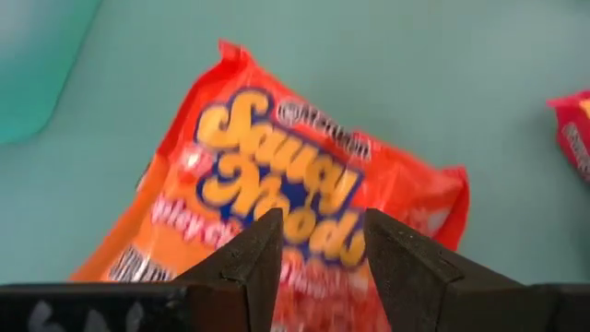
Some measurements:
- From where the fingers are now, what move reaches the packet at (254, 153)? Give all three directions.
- 2.7 centimeters to the left, 2.0 centimeters up and 1.9 centimeters forward
